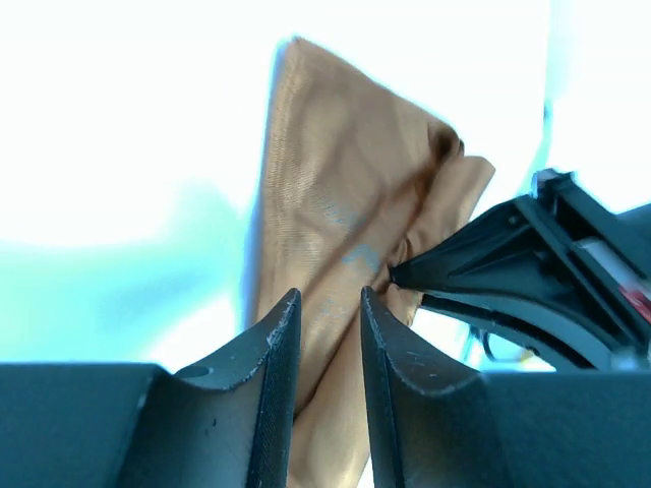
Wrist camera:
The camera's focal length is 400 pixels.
Which is farther away in this picture, the surface at x=393, y=190 or the surface at x=6, y=211?
A. the surface at x=6, y=211 B. the surface at x=393, y=190
Answer: B
Range to the surface at x=226, y=375?
A. 1.0cm B. 7.3cm C. 3.8cm D. 1.9cm
Answer: B
Compare the depth of the surface at x=6, y=183 and the surface at x=320, y=300; which is closer to the camera?
A. the surface at x=6, y=183 B. the surface at x=320, y=300
Answer: A
Report the depth value at the surface at x=568, y=71.
A. 39.9cm B. 56.7cm
Answer: B
If you measured straight from the surface at x=393, y=190 to the surface at x=6, y=183 with a ruler, what would you get?
A. 52.0cm B. 19.3cm C. 31.7cm
Answer: B
